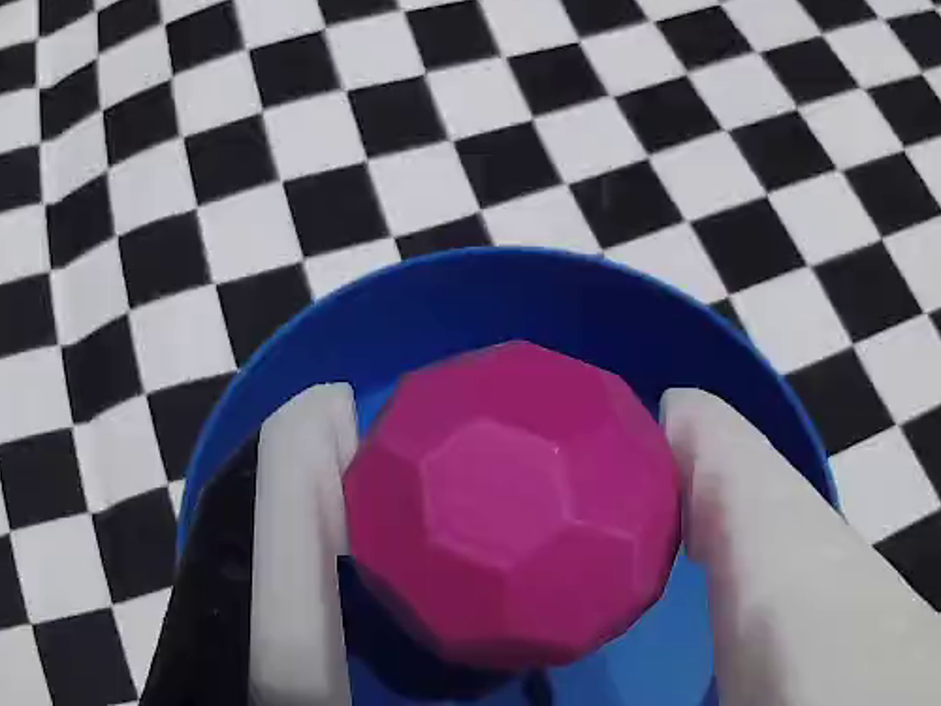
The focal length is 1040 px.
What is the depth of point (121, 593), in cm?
17.0
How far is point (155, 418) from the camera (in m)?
0.188
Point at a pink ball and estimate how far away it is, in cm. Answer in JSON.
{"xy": [514, 479], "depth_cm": 9.8}
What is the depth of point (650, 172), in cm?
22.8
